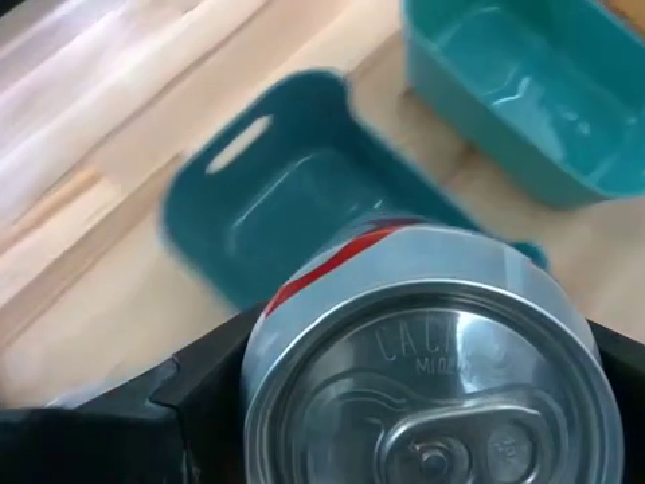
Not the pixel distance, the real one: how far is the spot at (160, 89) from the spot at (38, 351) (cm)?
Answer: About 21.0 centimeters
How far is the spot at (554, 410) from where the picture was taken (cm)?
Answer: About 6.5 centimeters
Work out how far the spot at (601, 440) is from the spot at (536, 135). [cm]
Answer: About 32.3 centimeters
